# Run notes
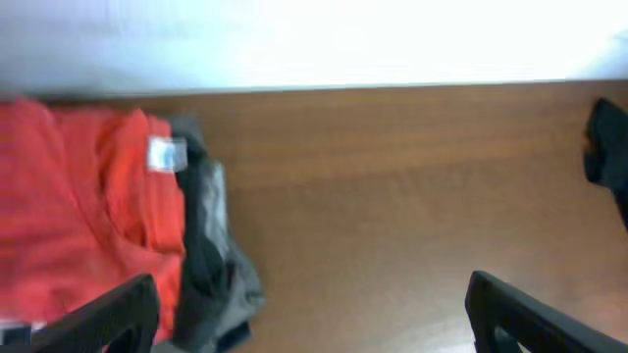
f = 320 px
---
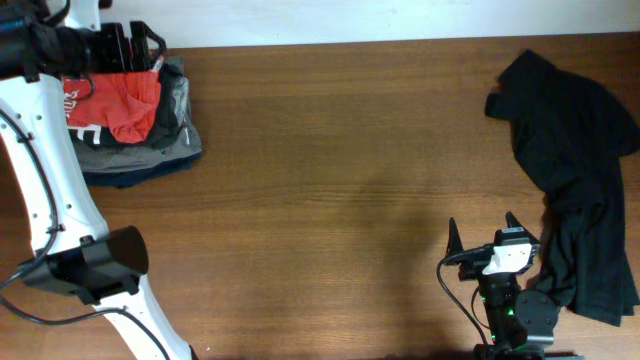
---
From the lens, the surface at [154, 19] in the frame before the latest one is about 12.5 inches away.
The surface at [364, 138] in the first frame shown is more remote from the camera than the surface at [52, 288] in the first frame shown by 10.3 inches.
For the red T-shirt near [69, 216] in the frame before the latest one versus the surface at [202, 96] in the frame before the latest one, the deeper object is the surface at [202, 96] in the frame before the latest one.
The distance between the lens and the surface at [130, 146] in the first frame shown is 11.8 inches.
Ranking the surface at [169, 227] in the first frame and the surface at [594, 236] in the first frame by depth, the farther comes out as the surface at [594, 236] in the first frame.
